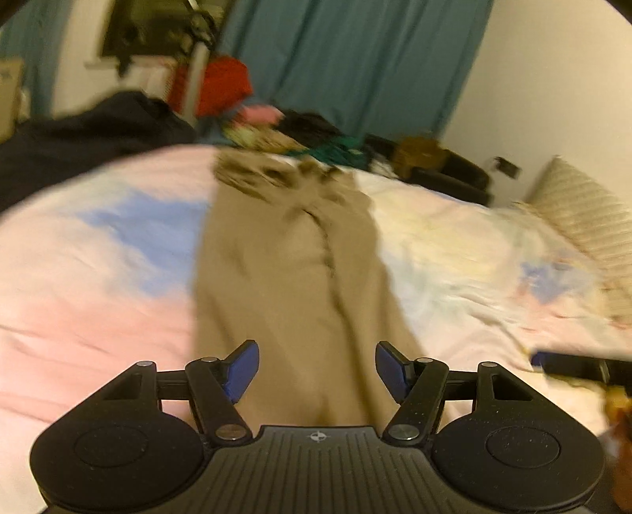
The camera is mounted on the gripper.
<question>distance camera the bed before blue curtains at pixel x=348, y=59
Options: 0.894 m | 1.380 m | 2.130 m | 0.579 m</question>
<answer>1.380 m</answer>
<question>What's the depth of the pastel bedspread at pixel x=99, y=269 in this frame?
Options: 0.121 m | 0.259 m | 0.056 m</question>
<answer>0.259 m</answer>
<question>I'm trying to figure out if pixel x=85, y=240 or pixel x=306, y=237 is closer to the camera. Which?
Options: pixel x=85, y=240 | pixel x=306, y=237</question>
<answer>pixel x=85, y=240</answer>
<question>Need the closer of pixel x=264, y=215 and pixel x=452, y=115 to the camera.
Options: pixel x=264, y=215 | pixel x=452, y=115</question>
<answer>pixel x=264, y=215</answer>
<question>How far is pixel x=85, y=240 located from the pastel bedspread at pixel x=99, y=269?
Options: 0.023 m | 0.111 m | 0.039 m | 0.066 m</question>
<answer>0.066 m</answer>
